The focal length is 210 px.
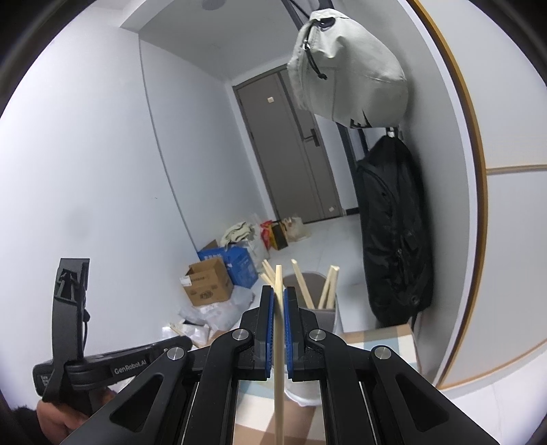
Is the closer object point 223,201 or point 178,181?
point 178,181

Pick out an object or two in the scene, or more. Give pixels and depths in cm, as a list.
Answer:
- holder [327, 319]: 23.5 cm

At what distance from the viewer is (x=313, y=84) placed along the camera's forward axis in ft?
0.967

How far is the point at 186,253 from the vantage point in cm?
133.3

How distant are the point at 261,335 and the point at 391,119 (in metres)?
0.417

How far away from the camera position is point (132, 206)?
0.979 m

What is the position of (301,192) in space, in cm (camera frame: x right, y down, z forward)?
(26.7, -55.0, 251.8)

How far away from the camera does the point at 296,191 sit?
2531 millimetres

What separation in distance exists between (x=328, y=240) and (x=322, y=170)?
0.901m

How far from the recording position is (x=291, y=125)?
2.211 m

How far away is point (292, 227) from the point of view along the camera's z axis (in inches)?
83.09

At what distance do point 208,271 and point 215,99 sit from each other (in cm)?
195.2

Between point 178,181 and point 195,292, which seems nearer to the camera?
point 195,292

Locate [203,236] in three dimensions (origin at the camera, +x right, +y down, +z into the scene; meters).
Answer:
(-0.581, -0.012, 1.540)

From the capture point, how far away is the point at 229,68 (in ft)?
6.650

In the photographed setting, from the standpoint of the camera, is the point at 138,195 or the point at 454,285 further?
the point at 138,195

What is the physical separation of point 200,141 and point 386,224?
1.773 meters

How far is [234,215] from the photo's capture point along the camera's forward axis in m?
1.983
